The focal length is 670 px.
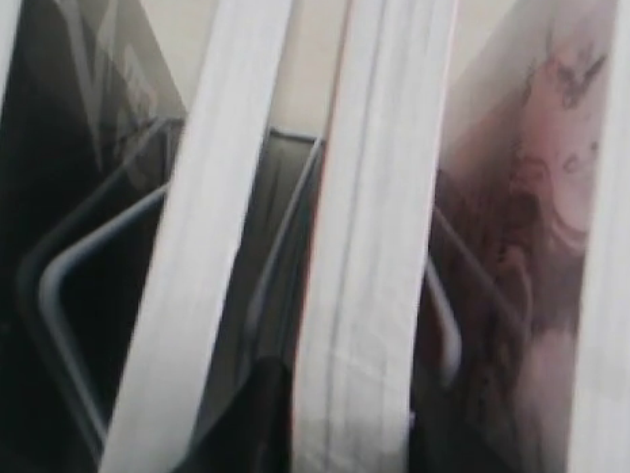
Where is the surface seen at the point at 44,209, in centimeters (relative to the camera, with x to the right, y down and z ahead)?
(-4.9, -0.5, 12.4)

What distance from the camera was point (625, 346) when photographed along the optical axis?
0.091 m

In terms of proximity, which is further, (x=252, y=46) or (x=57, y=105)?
(x=57, y=105)

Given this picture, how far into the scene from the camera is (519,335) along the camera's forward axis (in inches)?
4.41

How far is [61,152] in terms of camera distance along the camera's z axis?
12.9 centimetres

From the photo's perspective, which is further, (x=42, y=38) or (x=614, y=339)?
(x=42, y=38)

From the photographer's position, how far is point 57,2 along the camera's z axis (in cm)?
11.7

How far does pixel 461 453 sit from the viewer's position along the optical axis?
0.082 m

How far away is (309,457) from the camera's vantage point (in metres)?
0.084

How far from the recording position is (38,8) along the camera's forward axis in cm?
11.0

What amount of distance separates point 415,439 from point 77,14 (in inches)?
3.87

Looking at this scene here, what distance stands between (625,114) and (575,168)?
1.1cm

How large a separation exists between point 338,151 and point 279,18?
0.93 inches

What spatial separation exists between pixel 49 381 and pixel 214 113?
0.250 ft

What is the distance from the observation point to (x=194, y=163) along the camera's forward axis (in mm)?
96

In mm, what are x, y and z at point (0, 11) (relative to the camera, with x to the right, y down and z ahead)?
(-47, -34, 102)

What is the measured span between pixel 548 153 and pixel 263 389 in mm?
65

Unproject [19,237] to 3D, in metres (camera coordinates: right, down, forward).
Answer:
(-0.049, 0.000, 0.114)

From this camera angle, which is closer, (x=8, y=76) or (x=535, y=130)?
(x=8, y=76)

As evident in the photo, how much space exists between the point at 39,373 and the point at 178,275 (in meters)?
0.058

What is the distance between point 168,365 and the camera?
9.1 cm
